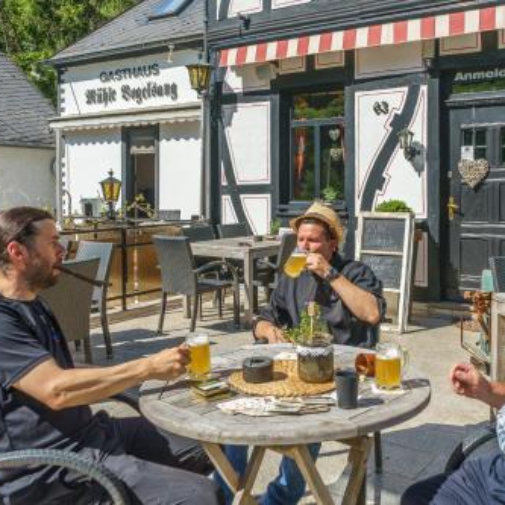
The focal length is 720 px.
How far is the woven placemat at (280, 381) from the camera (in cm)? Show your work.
Edges: (228, 381), (334, 381)
Actual size ~ 35.9 cm
Apparent size = 334 - 228 = 106 px
Depth = focal length * actual size / apparent size = 720 * 35.9 / 106 = 243.8 cm
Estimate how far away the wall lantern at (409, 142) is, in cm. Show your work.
Edges: (400, 130), (415, 156)
Actual size ~ 34.9 cm
Apparent size = sqrt((415 - 400)**2 + (156 - 130)**2) = 30 px
Depth = focal length * actual size / apparent size = 720 * 34.9 / 30 = 837.6 cm
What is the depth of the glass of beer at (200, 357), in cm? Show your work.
Edges: (197, 333), (199, 380)
Actual size ~ 16.5 cm
Apparent size = sqrt((199 - 197)**2 + (380 - 333)**2) = 47 px
Depth = focal length * actual size / apparent size = 720 * 16.5 / 47 = 252.8 cm
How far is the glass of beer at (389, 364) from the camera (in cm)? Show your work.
Edges: (391, 343), (388, 390)
Actual size ~ 16.0 cm
Apparent size = sqrt((391 - 388)**2 + (390 - 343)**2) = 47 px
Depth = focal length * actual size / apparent size = 720 * 16.0 / 47 = 245.1 cm
